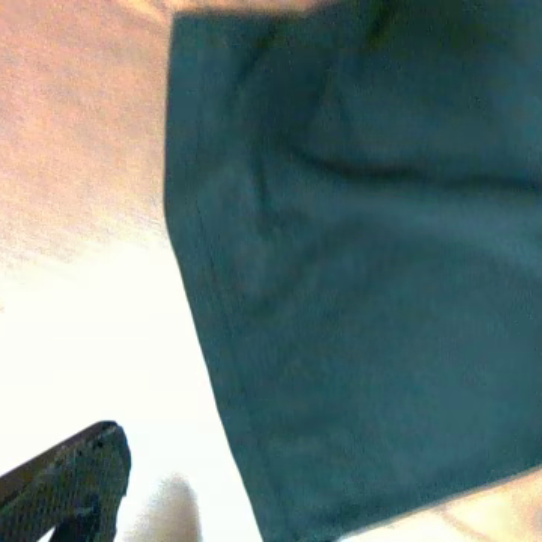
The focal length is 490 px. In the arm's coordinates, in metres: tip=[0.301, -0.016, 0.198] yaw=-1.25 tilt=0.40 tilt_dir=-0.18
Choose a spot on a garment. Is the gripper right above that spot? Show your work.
Garment: at (494, 187)
Where the gripper would land: (275, 290)
Gap right in the image ~ 0.141 m
Gap up in the image ~ 0.066 m
Image right, in the arm's axes = (cos(yaw), sin(yaw)) = (cos(-1.25), sin(-1.25)) = (0.315, -0.949)
Image up, in the arm's axes = (-sin(yaw), cos(yaw)) = (0.949, 0.315)
Move = gap right * image right + gap up * image up = 0.141 * (0.315, -0.949) + 0.066 * (0.949, 0.315) = (0.107, -0.113) m
Target = tip + move = (0.301, -0.016) + (0.107, -0.113) = (0.408, -0.129) m
Distance to move = sqrt(0.107**2 + (-0.113)**2) = 0.156 m
Lined up (within 0.02 m)? 0.156 >= 0.02, so no
